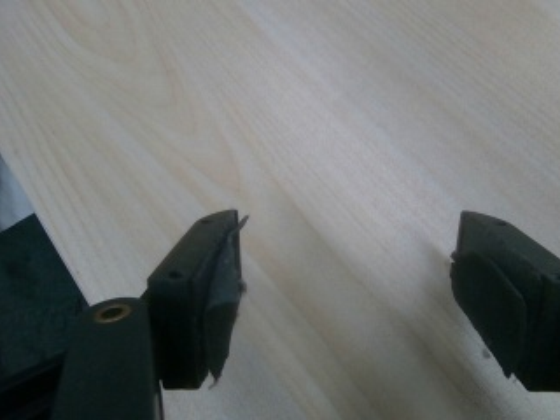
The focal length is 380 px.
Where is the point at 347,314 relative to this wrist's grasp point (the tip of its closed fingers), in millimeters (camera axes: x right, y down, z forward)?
(2, 25, 2)

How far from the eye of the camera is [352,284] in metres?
0.116

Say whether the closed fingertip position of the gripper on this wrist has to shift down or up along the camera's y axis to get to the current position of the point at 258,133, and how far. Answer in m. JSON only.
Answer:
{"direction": "up", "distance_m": 0.034}

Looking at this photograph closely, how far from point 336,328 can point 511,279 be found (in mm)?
56

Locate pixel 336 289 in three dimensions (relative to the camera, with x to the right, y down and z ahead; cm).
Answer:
(1.8, 2.5, 11.6)

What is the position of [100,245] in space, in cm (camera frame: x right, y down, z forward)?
(-6.2, 1.2, 13.7)

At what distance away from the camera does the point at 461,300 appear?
0.329 ft

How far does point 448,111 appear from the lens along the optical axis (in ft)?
0.410

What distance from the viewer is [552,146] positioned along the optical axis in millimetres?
115

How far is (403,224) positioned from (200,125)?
0.267 ft

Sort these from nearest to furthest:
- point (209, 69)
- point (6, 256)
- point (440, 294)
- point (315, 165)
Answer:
point (440, 294) → point (315, 165) → point (209, 69) → point (6, 256)

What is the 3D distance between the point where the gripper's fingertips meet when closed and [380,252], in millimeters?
16

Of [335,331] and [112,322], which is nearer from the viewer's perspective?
[112,322]

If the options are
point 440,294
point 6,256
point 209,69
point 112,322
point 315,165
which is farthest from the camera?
point 6,256

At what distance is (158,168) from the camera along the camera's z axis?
0.142m

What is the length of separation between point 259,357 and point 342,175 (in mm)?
63

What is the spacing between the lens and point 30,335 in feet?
0.710

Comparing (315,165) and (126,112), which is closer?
(315,165)

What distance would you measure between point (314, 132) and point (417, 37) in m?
0.053

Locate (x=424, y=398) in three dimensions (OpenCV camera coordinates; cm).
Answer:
(4.0, 5.3, 10.3)

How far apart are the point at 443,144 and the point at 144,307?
0.336 feet

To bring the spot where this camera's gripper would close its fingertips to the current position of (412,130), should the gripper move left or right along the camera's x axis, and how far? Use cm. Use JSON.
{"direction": "right", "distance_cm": 2.6}

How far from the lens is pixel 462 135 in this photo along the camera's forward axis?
12.1cm

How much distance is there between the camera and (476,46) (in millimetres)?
130

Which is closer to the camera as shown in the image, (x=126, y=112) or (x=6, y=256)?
(x=126, y=112)

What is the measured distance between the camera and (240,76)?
14.6 cm

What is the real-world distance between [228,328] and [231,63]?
0.106 m
